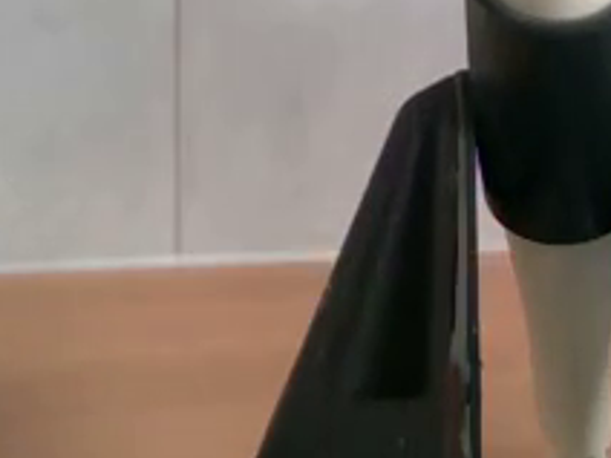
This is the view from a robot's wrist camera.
Prompt: Which is the far one, pixel <312, 162> or pixel <191, 396>?
Response: pixel <312, 162>

Prompt: Give me the depth of pixel <269, 254>. (in centimetres)
Response: 74.1 centimetres

Prompt: Estimate depth: pixel <128, 263>. (in centimetres)
Response: 73.0 centimetres

Prompt: dist pixel <191, 396> to pixel <269, 254>? (in centimetres)
Response: 16.1 centimetres

Prompt: Give me the depth of pixel <355, 64>. (in centimetres)
Response: 66.3 centimetres

Prompt: If I'm looking through this camera, how far away is pixel <315, 237>? (in centimetres)
Response: 74.7 centimetres

Prompt: What's the distance to pixel <18, 229> from the camera position? (in centimetres)
Response: 71.8 centimetres

